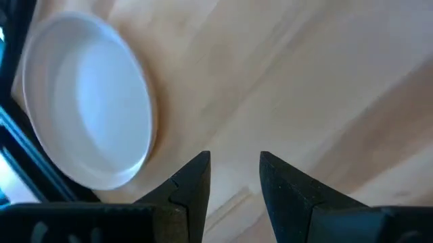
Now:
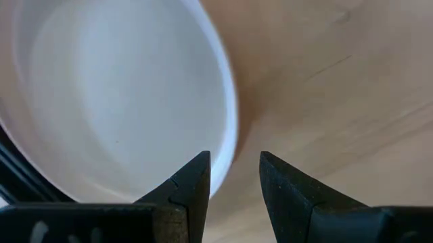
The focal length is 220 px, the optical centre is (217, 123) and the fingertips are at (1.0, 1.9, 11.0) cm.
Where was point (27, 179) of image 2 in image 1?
[43, 166]
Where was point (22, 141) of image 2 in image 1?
[44, 141]
